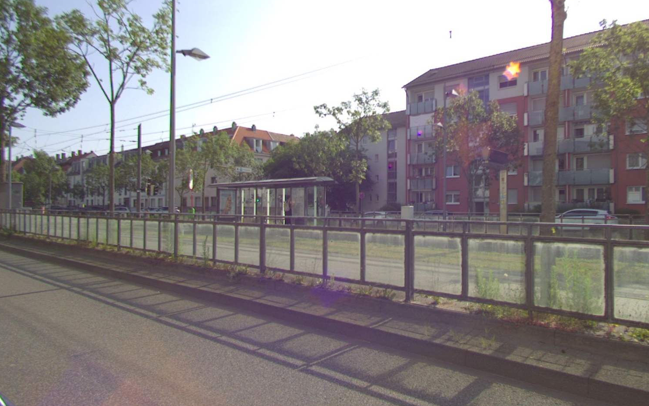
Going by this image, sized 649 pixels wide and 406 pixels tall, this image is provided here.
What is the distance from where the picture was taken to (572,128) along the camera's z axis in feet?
118

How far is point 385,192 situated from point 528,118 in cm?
2117

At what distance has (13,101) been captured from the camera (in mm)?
25382

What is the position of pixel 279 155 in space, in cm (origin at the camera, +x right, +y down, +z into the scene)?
(-542, -578, 5453)

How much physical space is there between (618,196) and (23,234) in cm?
3777

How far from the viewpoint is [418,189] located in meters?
45.0

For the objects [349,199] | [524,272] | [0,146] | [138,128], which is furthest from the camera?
[349,199]

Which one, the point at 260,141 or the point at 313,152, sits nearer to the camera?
the point at 313,152

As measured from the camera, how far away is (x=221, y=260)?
7.97m

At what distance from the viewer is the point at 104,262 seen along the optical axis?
10.5 metres

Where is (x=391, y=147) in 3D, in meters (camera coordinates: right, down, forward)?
(8.94, -7.15, 56.44)

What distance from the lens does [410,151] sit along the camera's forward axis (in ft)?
152

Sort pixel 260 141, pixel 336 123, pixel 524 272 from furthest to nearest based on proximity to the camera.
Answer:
pixel 260 141
pixel 336 123
pixel 524 272

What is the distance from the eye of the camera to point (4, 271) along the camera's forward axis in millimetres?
10653

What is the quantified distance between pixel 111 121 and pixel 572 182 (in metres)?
34.6

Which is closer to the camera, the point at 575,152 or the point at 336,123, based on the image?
the point at 336,123

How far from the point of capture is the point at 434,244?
15245 mm

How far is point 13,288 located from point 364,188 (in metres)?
45.9

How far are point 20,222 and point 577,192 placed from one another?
38146mm

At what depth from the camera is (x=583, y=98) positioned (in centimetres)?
3553

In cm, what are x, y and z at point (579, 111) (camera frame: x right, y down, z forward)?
(2111, -741, 3449)

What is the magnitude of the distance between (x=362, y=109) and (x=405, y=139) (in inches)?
1102

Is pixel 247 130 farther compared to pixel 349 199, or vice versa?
pixel 247 130
